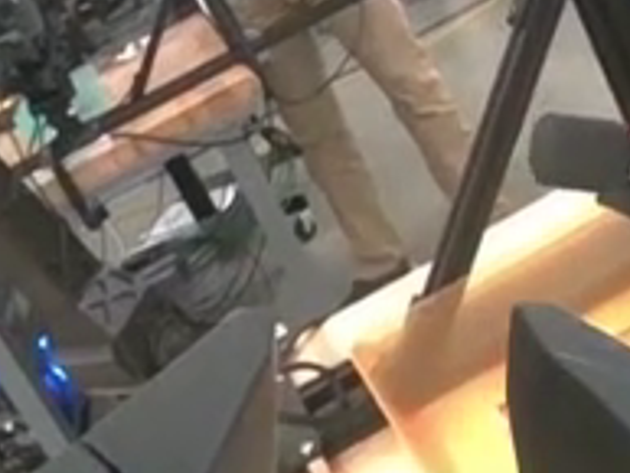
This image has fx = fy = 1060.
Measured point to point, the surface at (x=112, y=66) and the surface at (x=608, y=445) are 224.8 cm apart.
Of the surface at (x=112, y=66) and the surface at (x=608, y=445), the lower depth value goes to the surface at (x=608, y=445).
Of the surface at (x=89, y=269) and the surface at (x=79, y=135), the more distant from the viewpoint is the surface at (x=79, y=135).
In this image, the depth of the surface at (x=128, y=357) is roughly 65.6 cm.
